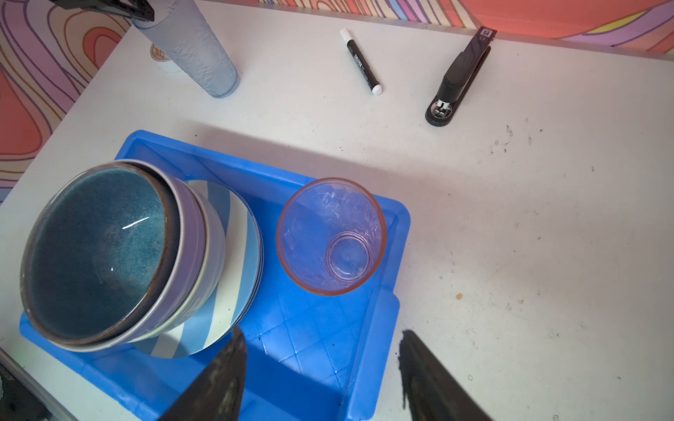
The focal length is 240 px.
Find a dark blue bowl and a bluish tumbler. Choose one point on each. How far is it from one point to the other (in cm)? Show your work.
Dark blue bowl: at (101, 247), depth ~ 25.0 cm
Bluish tumbler: at (179, 31), depth ~ 32.8 cm
Difference in the image plane ~ 27.2 cm
Depth difference = 32.8 - 25.0 = 7.8 cm
Total distance = sqrt(difference in the image plane**2 + depth difference**2) = sqrt(27.2**2 + 7.8**2) = 28.3 cm
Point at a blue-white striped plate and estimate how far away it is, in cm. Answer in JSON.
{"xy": [225, 306], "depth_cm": 27.5}
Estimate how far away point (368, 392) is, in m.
0.181
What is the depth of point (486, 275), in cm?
27.7
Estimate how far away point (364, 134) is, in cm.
36.2
